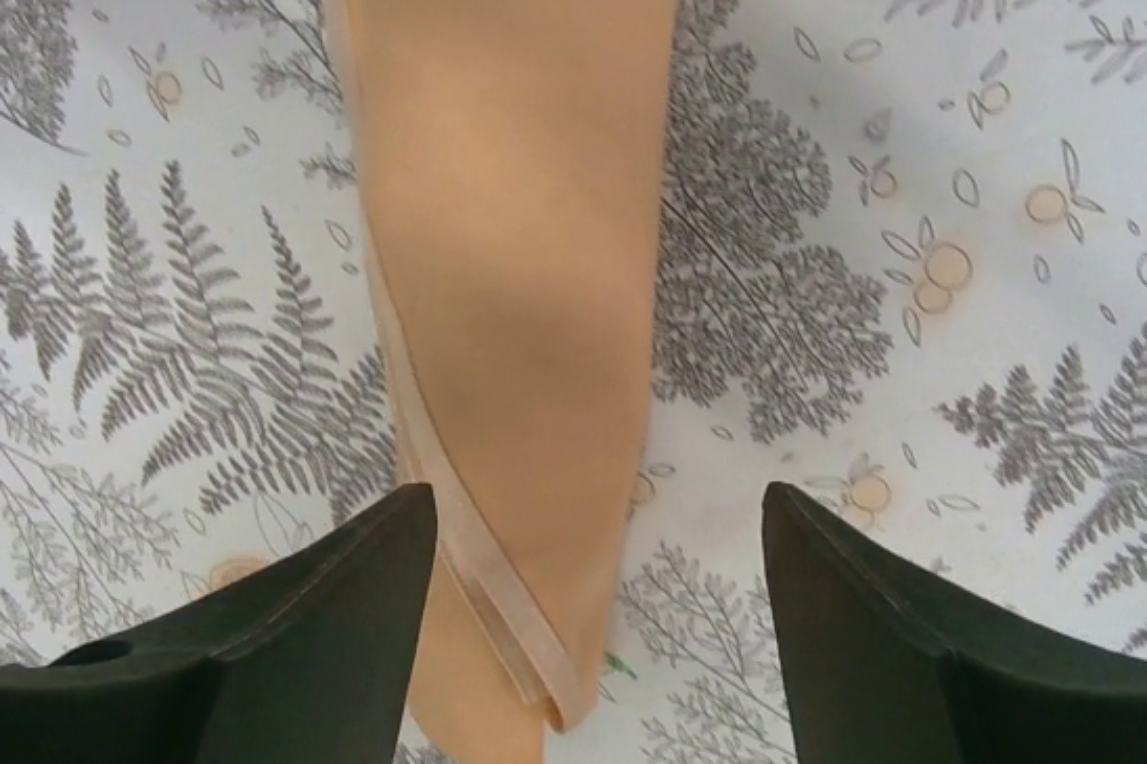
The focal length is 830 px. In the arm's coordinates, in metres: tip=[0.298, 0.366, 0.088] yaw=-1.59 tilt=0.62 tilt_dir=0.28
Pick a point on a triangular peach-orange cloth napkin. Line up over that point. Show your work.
Triangular peach-orange cloth napkin: at (503, 21)
Spot straight below the gripper: (647, 411)
Gap right in the image ≈ -0.027 m
Gap up in the image ≈ 0.087 m
Image right, in the arm's axes = (cos(yaw), sin(yaw)) = (cos(-1.59), sin(-1.59)) = (-0.019, -1.000)
Image up, in the arm's axes = (-sin(yaw), cos(yaw)) = (1.000, -0.019)
Move = gap right · image right + gap up · image up = -0.027 · (-0.019, -1.000) + 0.087 · (1.000, -0.019) = (0.088, 0.025) m
Target = tip + move = (0.298, 0.366) + (0.088, 0.025) = (0.386, 0.391) m
Distance to move = √(0.088² + 0.025²) = 0.091 m
Lined up to begin with (within 0.02 m)? 0.091 ≥ 0.02, so no
